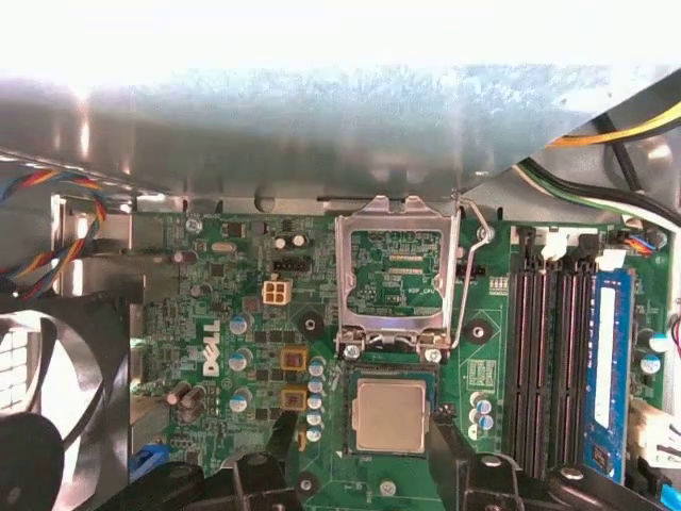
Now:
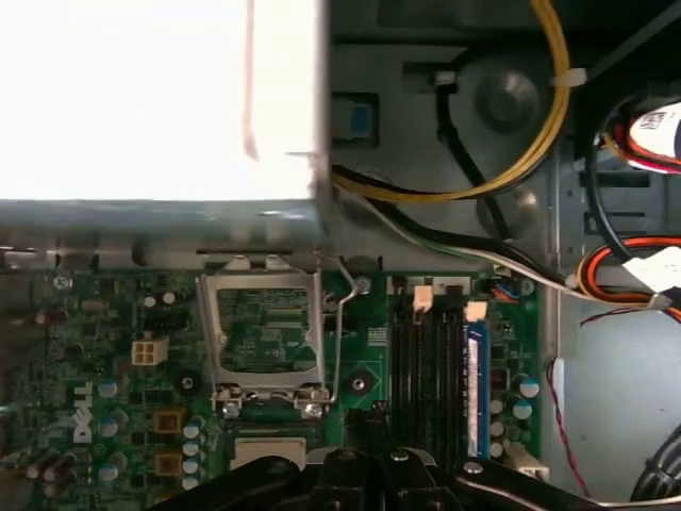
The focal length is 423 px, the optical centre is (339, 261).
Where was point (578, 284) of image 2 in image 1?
out of view
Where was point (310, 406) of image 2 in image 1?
[429, 351]
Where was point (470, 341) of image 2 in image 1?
[604, 290]
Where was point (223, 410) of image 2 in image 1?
[344, 352]
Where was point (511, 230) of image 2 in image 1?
[641, 182]
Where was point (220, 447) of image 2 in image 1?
[340, 387]
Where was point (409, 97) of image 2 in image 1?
hidden
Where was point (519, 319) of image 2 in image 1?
[648, 274]
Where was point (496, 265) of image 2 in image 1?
[627, 216]
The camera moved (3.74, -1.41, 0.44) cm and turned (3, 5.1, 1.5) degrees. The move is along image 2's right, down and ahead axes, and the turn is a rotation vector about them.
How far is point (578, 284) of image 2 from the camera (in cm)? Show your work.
Match in image 1: out of view, so can't triangulate
Depth by eye ≈ 17.2 cm
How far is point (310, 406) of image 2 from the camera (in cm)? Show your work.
Match in image 1: (429, 351)
Lens distortion: small
With the camera's turn undone = (429, 351) rotated by (-3, -5.1, -1.5) degrees = (394, 371)
Shift in x = 394 - 310 = 84 px
Pixels from centre = 394 - 339 = 55 px
Depth = (focal length * move right - pixels from centre * move ahead) / shift = (423 * 3.74 - 55 * 0.44) / 84 = (1582.02 - 24.2) / 84 = 1557.82 / 84 = 18.5 cm
